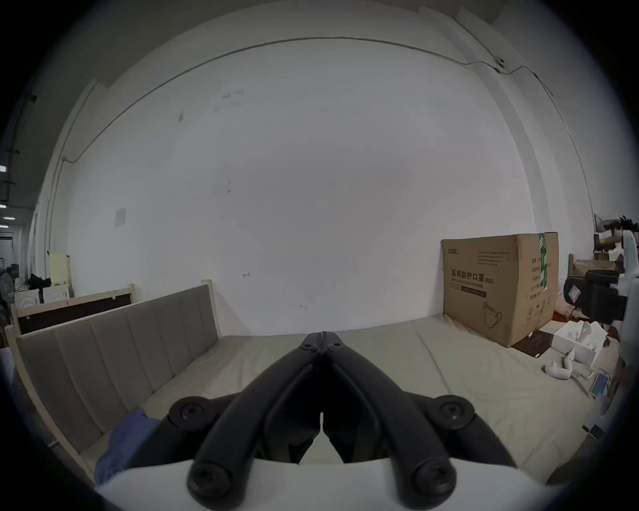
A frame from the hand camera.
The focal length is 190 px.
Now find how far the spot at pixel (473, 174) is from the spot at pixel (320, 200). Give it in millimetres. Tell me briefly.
Around 1226 millimetres, point to point.
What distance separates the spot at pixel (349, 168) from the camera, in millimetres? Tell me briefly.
Roughly 1073 millimetres.
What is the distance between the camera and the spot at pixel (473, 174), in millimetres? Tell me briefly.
Around 1054 millimetres.
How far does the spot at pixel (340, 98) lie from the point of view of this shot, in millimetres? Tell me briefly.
Around 1056 millimetres.
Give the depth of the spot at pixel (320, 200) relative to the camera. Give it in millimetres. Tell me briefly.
Maybe 1078 millimetres.
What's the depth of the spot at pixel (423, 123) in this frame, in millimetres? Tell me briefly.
1049 millimetres from the camera.
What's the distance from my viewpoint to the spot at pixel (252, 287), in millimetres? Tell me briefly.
Roughly 1087 millimetres.
